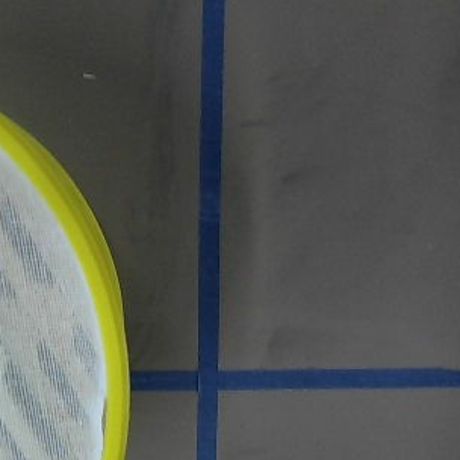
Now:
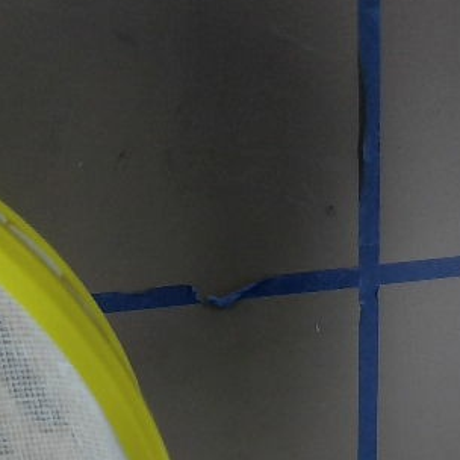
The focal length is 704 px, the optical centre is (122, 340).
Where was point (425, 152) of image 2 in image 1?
out of view
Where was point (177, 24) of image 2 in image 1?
out of view
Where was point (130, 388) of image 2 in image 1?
moved
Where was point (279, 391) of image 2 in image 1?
out of view
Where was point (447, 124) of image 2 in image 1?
out of view
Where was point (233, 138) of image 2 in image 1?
out of view
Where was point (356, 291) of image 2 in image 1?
out of view
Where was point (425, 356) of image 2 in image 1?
out of view
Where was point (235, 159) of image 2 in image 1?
out of view
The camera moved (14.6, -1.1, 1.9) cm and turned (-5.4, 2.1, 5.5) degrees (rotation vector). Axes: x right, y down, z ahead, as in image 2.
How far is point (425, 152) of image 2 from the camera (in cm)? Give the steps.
Same point in image 1: out of view, so can't triangulate
Depth by eye ≈ 32.2 cm
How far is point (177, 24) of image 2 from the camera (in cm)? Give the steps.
Same point in image 1: out of view, so can't triangulate
Depth by eye ≈ 30.0 cm
